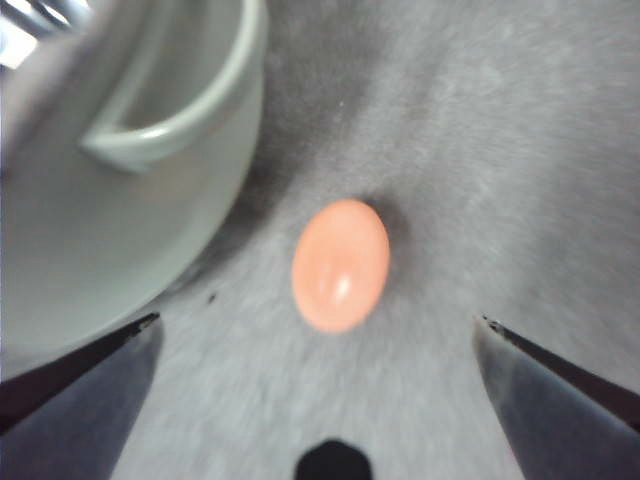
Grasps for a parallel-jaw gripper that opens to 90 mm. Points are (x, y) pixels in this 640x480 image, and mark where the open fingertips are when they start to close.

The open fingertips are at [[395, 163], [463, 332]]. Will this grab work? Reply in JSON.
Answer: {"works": false, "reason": "misses"}

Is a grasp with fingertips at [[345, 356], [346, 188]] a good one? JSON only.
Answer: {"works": true}

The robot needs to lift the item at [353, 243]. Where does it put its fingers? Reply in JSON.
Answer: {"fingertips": [[278, 266], [412, 271]]}

